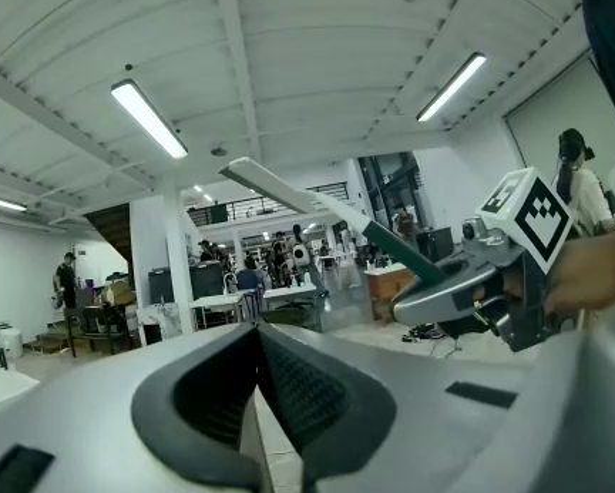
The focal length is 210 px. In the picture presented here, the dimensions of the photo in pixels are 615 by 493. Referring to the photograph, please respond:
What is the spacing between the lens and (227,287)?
335.6cm

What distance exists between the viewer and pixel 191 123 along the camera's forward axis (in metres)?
2.00

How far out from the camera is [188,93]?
154.1 cm

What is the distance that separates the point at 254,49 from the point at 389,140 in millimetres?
3076

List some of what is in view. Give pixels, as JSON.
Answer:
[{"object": "squeegee", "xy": [299, 193]}]

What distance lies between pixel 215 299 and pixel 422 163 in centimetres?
561.7

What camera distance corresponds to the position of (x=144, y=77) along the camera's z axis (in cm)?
114.5

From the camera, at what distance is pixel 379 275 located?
322.1 cm

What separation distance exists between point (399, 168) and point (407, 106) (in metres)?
3.47

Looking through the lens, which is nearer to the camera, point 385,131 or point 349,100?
point 349,100

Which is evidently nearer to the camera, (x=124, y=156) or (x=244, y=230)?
(x=124, y=156)

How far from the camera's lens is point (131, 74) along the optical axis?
1.05 metres

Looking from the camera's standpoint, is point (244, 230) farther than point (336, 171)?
No

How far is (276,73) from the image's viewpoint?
166.8 cm

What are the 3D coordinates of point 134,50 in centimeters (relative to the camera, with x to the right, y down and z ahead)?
(-121.4, -146.6, 86.5)

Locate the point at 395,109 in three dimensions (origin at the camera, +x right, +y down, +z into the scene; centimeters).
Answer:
(132.0, -187.2, 267.8)

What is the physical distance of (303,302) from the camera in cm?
352.7

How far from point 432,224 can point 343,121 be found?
437.4 centimetres
